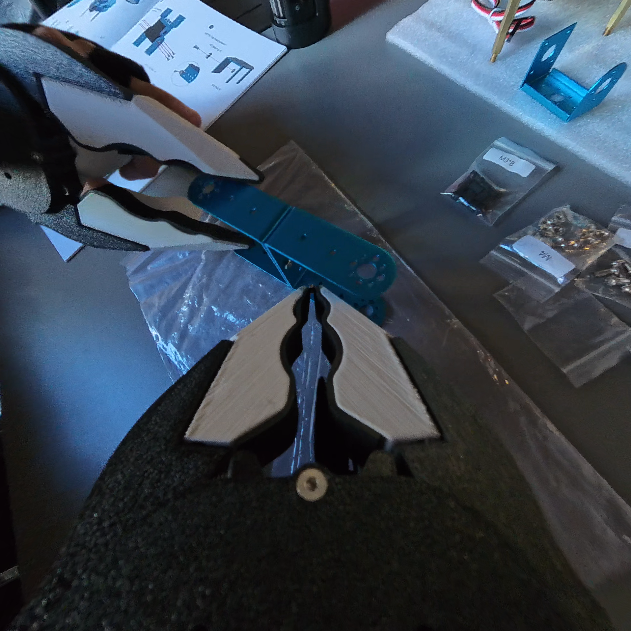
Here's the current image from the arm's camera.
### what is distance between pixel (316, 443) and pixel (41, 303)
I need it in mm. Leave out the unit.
264

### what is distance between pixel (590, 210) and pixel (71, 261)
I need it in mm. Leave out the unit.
389

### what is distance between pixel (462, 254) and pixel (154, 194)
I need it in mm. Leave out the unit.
257

